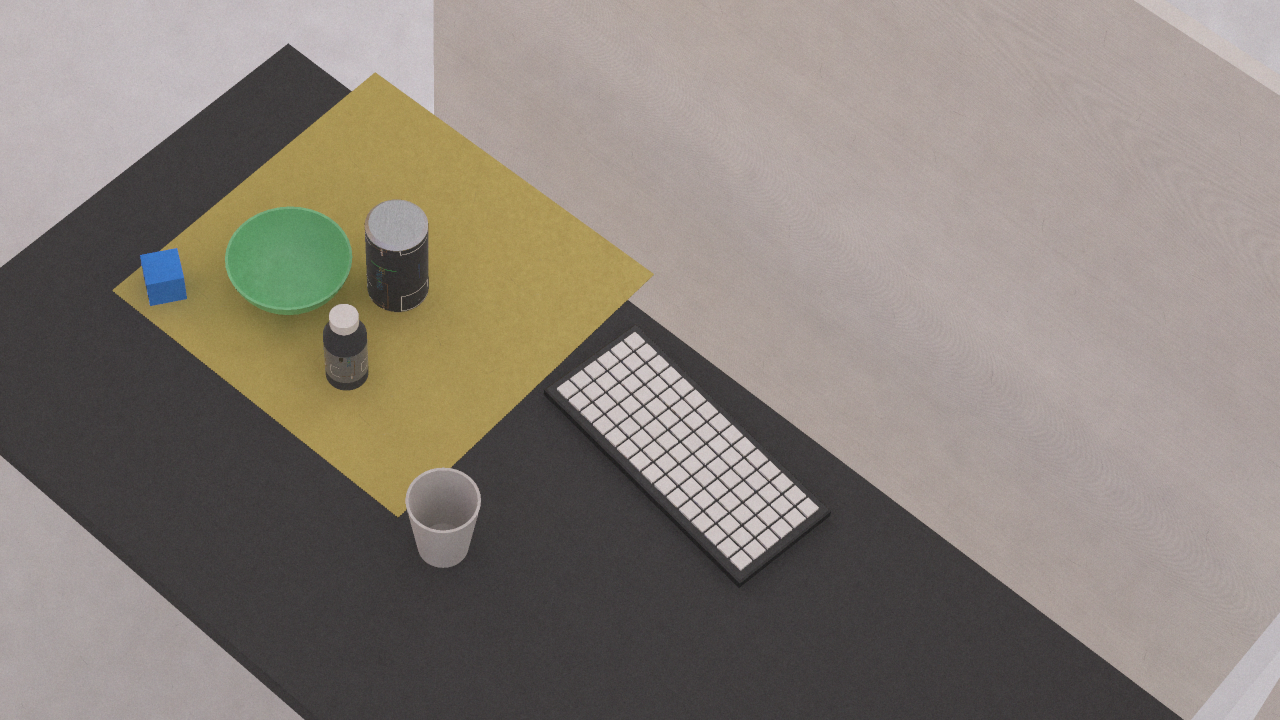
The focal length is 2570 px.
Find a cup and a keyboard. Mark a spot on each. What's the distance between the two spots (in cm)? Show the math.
Cup: at (443, 515), depth ~ 260.5 cm
Keyboard: at (687, 455), depth ~ 266.3 cm
Gap in the image plane ~ 25.5 cm
Depth gap = 266.3 - 260.5 = 5.8 cm
Distance = sqrt(gap in the image plane**2 + depth gap**2) = sqrt(25.5**2 + 5.8**2) = 26.2 cm
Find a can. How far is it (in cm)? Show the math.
Location: (397, 255)
Edge pixels: (366, 255), (428, 255)
Size in pixels = 428 - 366 = 62 px
Actual size ~ 6.4 cm
Depth = focal length * actual size / size in pixels = 2570 * 6.4 / 62 = 265.3 cm
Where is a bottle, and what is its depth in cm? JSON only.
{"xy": [345, 348], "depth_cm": 263.3}
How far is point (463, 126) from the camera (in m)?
3.342
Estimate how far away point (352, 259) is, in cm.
278.9
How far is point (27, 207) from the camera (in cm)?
378.8
